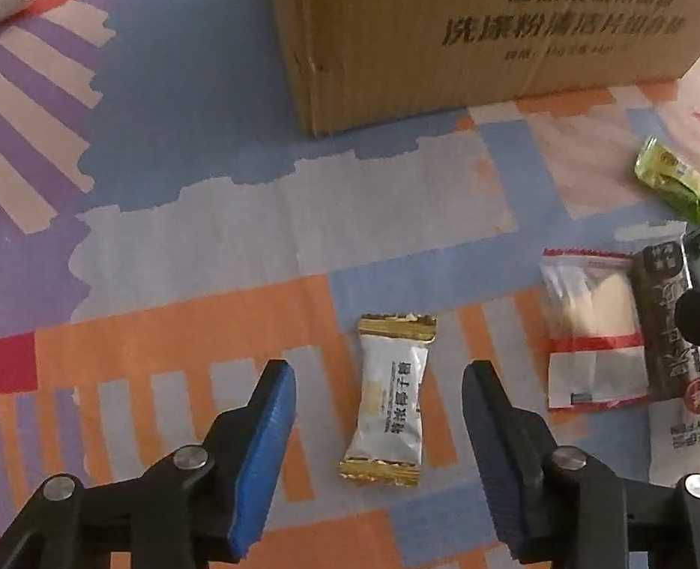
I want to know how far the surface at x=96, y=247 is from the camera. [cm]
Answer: ~17.2 cm
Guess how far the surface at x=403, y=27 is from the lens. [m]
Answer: ~0.134 m
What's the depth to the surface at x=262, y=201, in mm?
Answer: ~178 mm
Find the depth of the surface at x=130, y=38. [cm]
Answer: ~21.4 cm
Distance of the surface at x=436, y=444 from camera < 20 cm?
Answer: Yep
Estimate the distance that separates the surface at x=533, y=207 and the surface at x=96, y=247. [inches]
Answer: ~7.2 in
